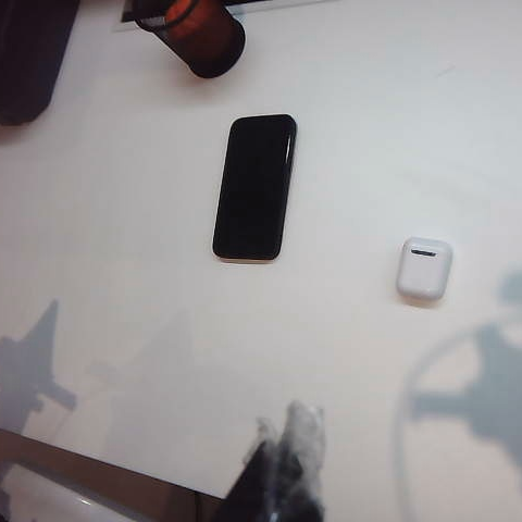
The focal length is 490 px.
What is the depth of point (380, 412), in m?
0.442
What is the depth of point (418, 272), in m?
0.438
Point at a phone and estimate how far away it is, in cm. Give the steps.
Position in the image: (252, 203)
Endpoints: (244, 258), (264, 115)
Size in the image = √((264 − 244)² + (258 − 115)²) = 144 px
True size ≈ 16.4 cm
Distance from the camera = focal length × true size / size in the image = 490 × 16.4 / 144 = 55.8 cm
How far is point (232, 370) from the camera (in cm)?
50.8
